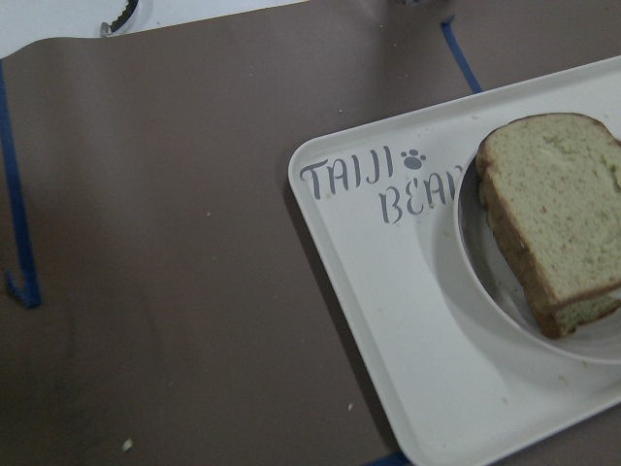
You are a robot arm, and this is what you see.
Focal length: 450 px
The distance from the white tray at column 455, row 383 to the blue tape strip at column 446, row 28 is 32.7 cm.
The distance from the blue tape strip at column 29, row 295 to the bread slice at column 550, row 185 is 37.6 cm.
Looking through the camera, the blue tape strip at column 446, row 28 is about 43.4 cm away.
